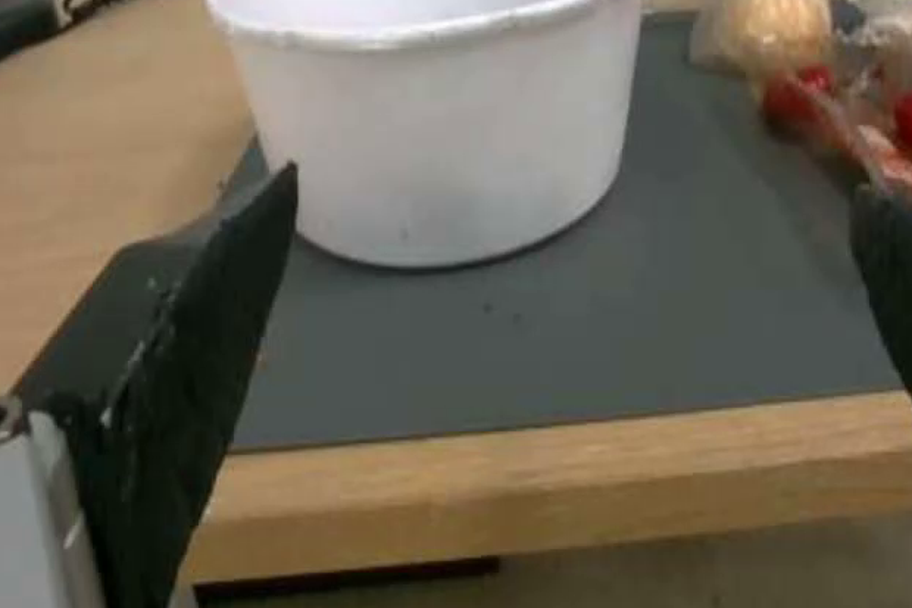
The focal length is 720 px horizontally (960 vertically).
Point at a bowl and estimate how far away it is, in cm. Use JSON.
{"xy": [444, 74], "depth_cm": 28.5}
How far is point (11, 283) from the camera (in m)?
0.36
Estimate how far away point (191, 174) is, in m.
0.44
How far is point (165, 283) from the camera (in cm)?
9.4
